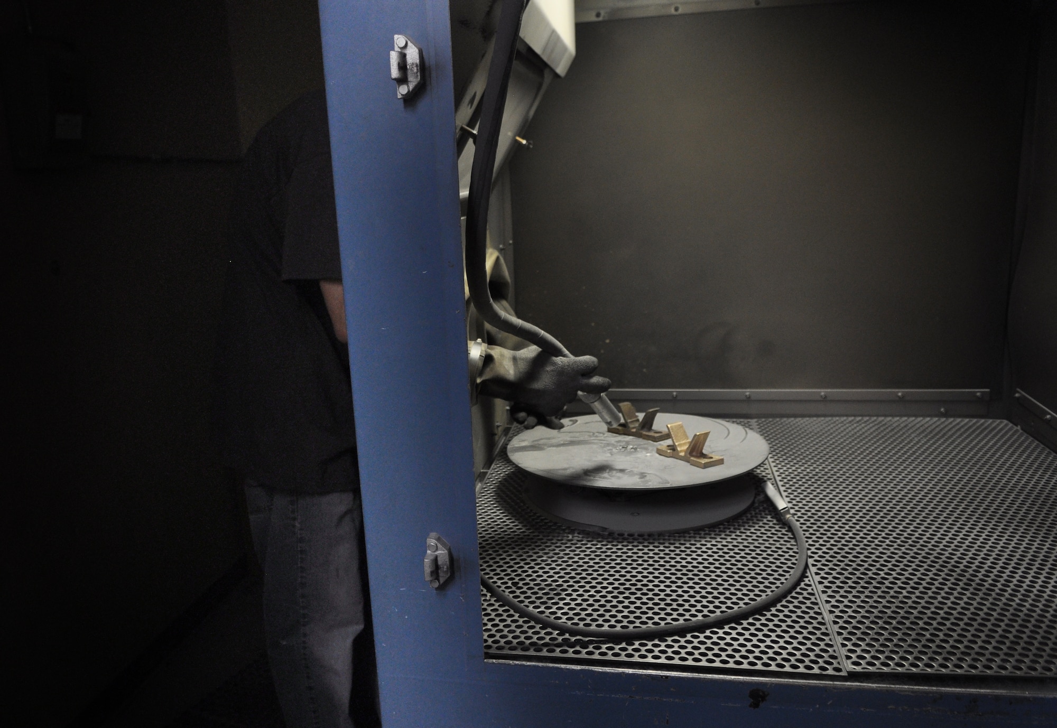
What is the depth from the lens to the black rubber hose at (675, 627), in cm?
89.0
